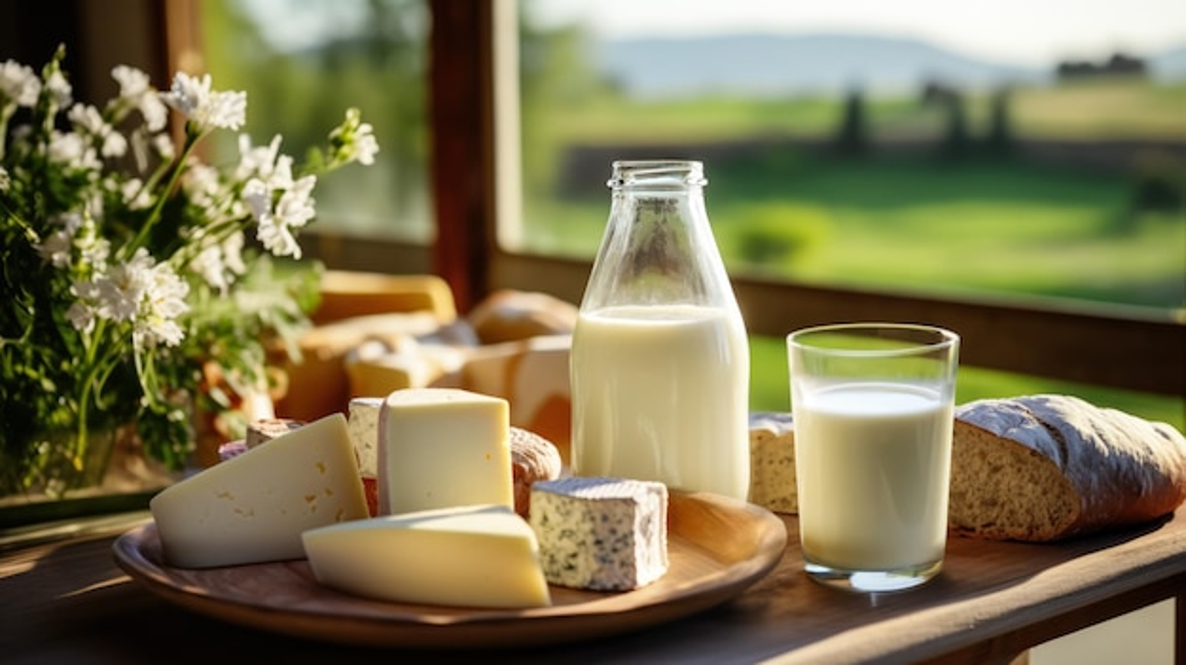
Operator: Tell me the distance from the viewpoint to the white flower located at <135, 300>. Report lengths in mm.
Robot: 1130 millimetres
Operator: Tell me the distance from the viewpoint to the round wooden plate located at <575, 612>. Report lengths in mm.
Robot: 922 millimetres
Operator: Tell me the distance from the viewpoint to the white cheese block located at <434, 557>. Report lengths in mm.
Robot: 945 millimetres
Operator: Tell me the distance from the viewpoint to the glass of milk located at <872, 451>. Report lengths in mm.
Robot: 994 millimetres
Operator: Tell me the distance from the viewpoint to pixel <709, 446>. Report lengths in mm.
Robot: 1076 millimetres
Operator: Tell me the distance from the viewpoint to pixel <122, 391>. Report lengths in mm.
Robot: 1231 millimetres
